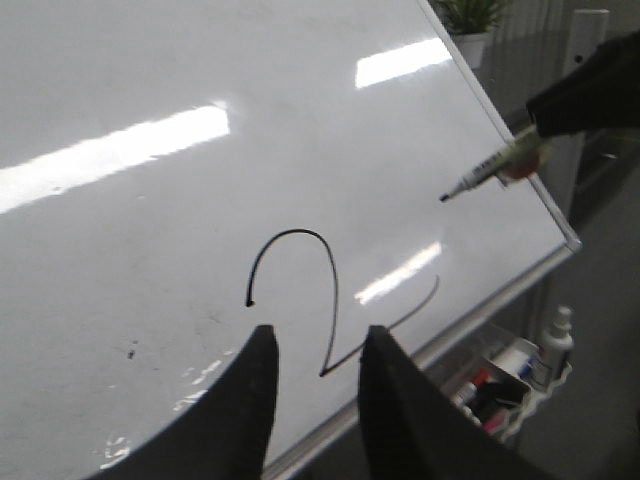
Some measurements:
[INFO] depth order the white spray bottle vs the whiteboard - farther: the white spray bottle
